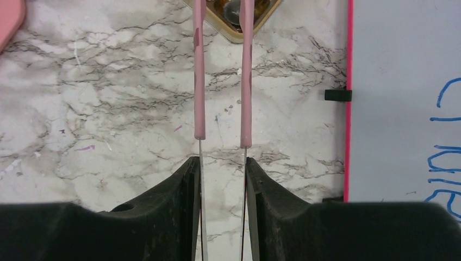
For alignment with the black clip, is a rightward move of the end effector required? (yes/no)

yes

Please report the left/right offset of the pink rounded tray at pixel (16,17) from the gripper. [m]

left 0.234

